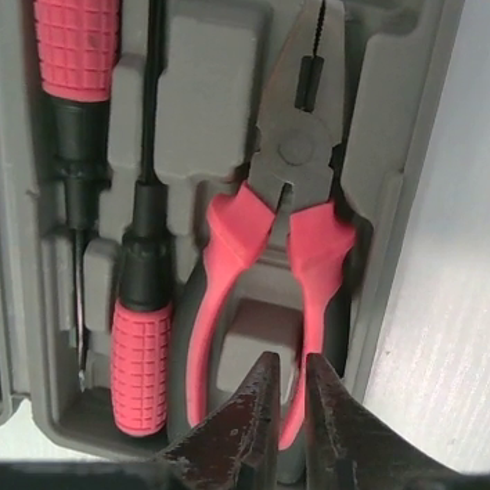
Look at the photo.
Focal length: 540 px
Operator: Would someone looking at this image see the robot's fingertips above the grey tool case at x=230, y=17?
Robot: No.
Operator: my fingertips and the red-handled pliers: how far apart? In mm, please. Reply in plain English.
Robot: Estimated at 66 mm.
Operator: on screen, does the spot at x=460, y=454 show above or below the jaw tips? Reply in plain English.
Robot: The spot at x=460, y=454 appears below the jaw tips in the camera image.
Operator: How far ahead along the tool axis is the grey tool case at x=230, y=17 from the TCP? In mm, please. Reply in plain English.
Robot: 66 mm ahead.
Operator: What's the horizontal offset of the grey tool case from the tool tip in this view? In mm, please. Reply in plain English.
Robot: About 15 mm to the left.
